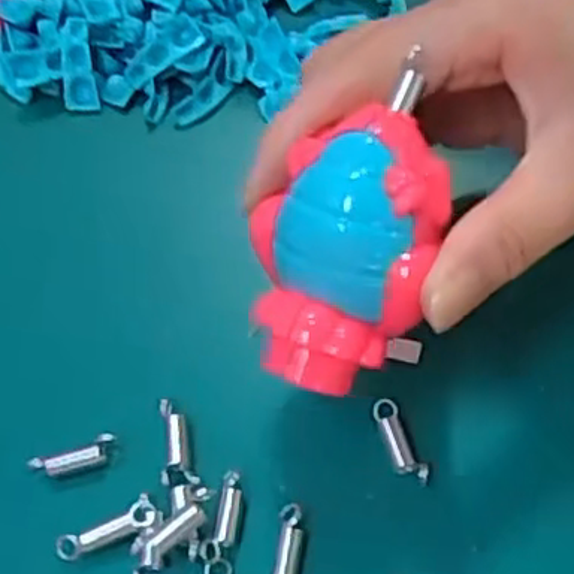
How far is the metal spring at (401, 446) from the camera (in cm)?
27.4
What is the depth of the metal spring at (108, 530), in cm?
26.1
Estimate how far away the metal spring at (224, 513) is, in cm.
26.4
